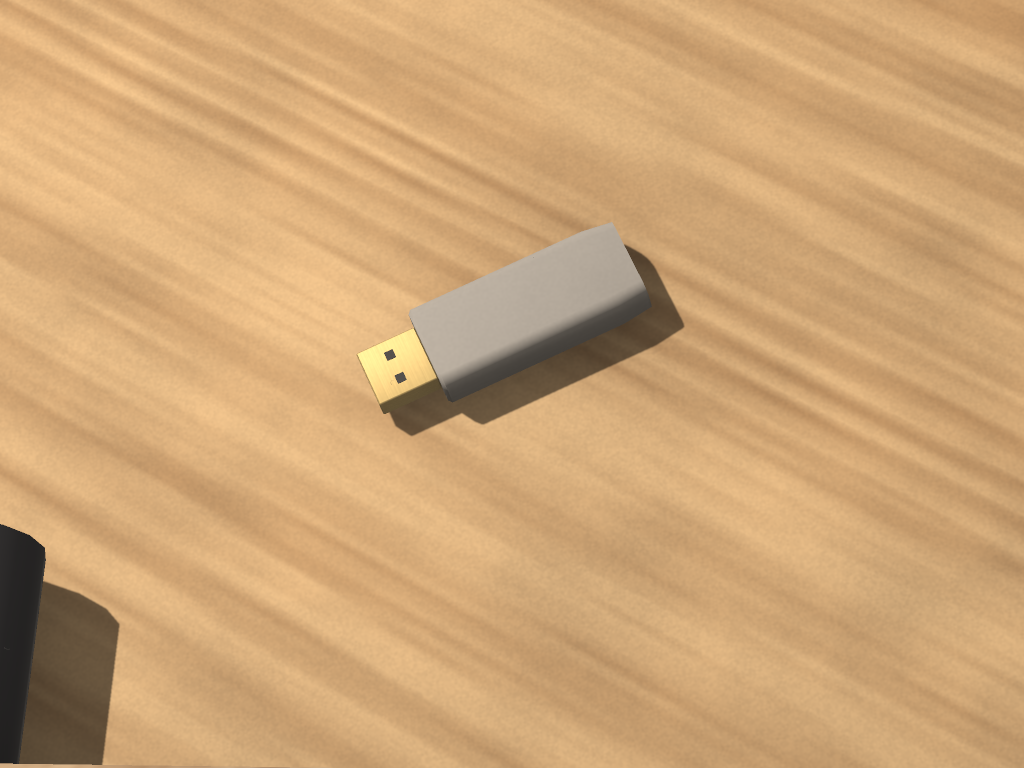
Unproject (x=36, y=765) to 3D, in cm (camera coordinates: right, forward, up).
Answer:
(-8.4, 66.4, -6.7)

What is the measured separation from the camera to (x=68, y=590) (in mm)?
699

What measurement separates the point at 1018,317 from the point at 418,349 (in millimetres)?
111

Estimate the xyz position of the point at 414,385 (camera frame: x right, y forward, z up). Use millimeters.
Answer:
(-18, 698, 0)

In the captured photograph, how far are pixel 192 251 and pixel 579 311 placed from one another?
0.081 metres

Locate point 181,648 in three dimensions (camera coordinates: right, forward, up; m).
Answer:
(-0.060, 0.691, -0.048)

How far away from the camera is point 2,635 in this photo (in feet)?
2.211

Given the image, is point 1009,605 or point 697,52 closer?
point 1009,605

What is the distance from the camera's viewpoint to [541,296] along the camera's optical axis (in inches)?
27.53

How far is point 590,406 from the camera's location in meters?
0.698

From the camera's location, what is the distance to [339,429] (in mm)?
705

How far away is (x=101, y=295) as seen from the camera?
0.725 m

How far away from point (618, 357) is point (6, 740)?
0.133 m

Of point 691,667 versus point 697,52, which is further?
point 697,52

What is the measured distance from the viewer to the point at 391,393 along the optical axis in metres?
0.698

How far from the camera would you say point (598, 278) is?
2.293 ft

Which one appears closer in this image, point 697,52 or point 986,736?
point 986,736

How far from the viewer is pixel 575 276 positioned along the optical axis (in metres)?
0.700

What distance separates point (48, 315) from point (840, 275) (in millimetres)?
152

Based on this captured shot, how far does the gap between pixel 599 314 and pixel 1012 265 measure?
0.252ft

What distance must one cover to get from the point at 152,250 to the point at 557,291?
83 mm
